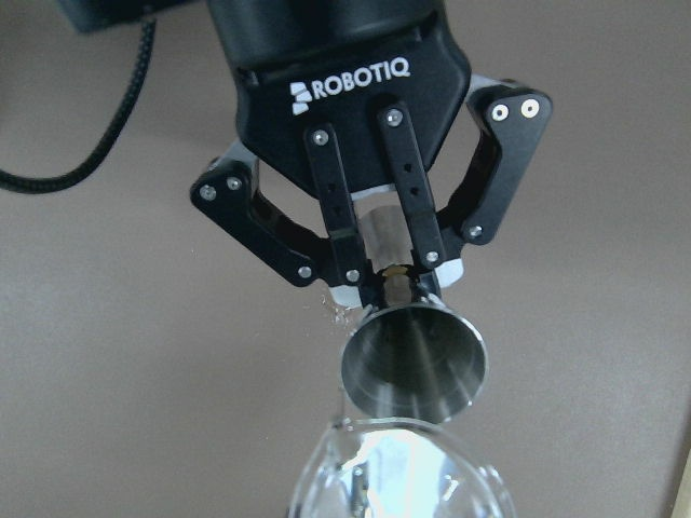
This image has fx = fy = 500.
Q: Does the steel jigger at (414, 362) sit beyond the 9.5 in mark from the camera? Write 1 for yes and 0 for no.
A: 0
Q: Does the spot at (15, 357) sit beyond the 20 in mark from the camera? Write 1 for yes and 0 for no.
A: 0
Q: Does the spot at (213, 59) sit beyond the 6 in mark from the camera? Write 1 for yes and 0 for no.
A: 1
Q: Does the spot at (505, 28) sit beyond the 30 in mark from the camera? Write 1 for yes and 0 for no.
A: 0
